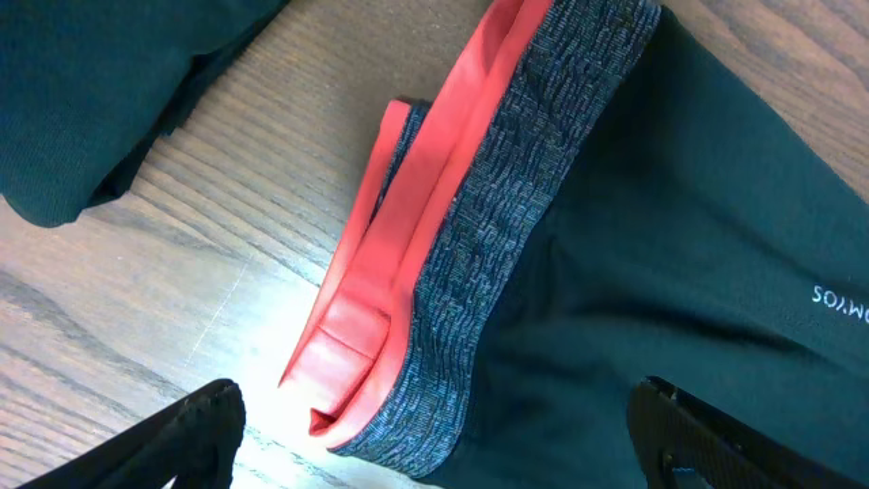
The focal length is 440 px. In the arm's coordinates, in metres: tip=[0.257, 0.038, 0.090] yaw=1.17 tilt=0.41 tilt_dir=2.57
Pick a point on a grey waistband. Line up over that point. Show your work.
Grey waistband: at (611, 21)
Going straight down, the gripper lands at: (419, 307)
Offset right in the picture: about 0.074 m
Offset up in the picture: about 0.118 m
Picture right, in the arm's axes = (cos(yaw), sin(yaw)) = (cos(1.17), sin(1.17)) = (0.390, 0.921)
Picture up, in the arm's axes = (-sin(yaw), cos(yaw)) = (-0.921, 0.390)
Move = offset right * picture right + offset up * picture up = 0.074 * (0.390, 0.921) + 0.118 * (-0.921, 0.390) = (-0.080, 0.114) m
Target = tip + move = (0.257, 0.038) + (-0.080, 0.114) = (0.177, 0.152) m
Distance to move = sqrt((-0.080)^2 + 0.114^2) = 0.139 m
Lined up before the move (within 0.02 m)? 0.139 >= 0.02, so no
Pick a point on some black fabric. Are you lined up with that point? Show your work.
Black fabric: at (113, 63)
Going straight down, the gripper lands at: (419, 307)
Offset right in the picture: about -0.105 m
Offset up in the picture: about 0.091 m
Picture right, in the arm's axes = (cos(yaw), sin(yaw)) = (cos(1.17), sin(1.17)) = (0.390, 0.921)
Picture up, in the arm's axes = (-sin(yaw), cos(yaw)) = (-0.921, 0.390)
Move = offset right * picture right + offset up * picture up = -0.105 * (0.390, 0.921) + 0.091 * (-0.921, 0.390) = (-0.125, -0.061) m
Target = tip + move = (0.257, 0.038) + (-0.125, -0.061) = (0.132, -0.023) m
Distance to move = sqrt((-0.125)^2 + (-0.061)^2) = 0.139 m
Lined up (within 0.02 m)? 0.139 >= 0.02, so no
